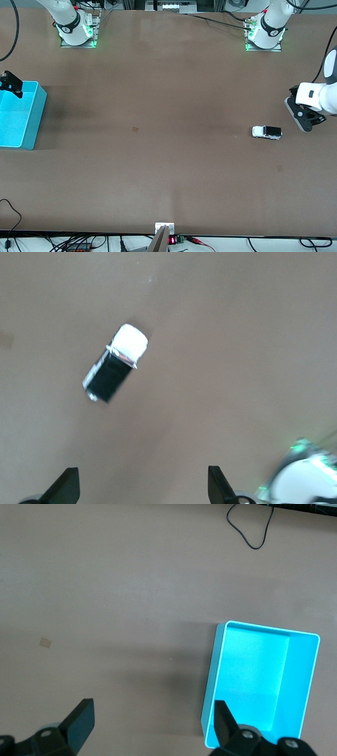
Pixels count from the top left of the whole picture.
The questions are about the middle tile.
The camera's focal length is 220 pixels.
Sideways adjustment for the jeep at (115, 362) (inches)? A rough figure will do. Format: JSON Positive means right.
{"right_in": -2}
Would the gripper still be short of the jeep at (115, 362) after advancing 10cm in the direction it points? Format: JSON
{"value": true}
